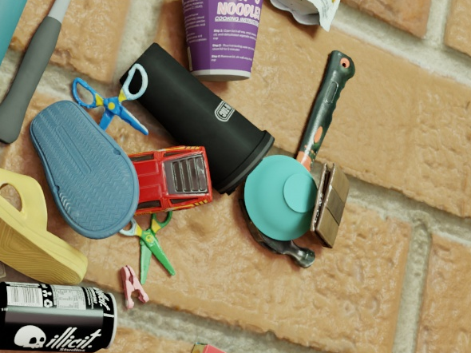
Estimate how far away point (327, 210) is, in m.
1.00
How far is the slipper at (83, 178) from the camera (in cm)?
90.4
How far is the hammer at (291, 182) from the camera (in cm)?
108.2
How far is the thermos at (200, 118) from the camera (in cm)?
98.8
